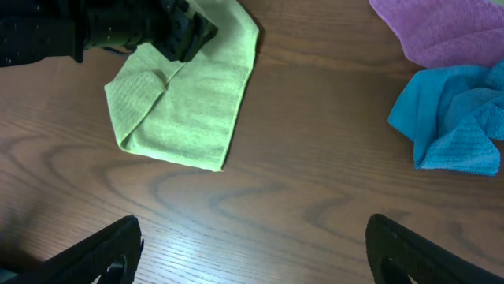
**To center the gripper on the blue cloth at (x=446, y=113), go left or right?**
Looks like right.

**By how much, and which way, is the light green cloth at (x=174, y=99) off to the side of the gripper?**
That's 5 inches to the left.

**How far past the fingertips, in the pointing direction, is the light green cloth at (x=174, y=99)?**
13 inches or so.

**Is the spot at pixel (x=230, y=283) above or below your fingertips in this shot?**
In the shot, the spot at pixel (x=230, y=283) is below the fingertips.

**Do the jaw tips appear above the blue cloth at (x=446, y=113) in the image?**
No.

